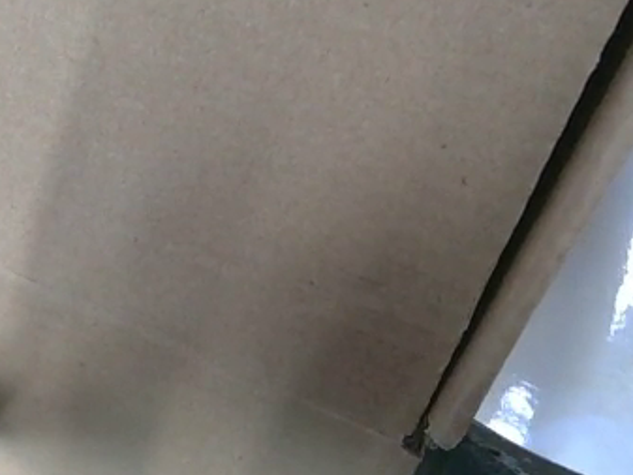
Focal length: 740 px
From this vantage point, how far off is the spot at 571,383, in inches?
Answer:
6.5 in
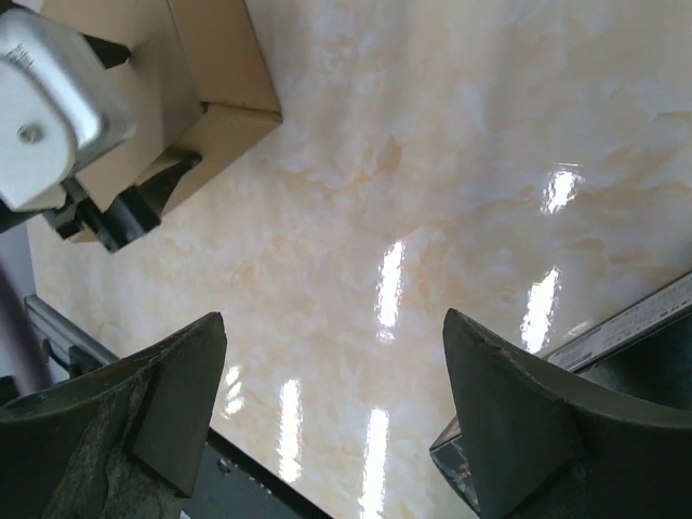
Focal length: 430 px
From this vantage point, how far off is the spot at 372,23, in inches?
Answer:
9.2 in
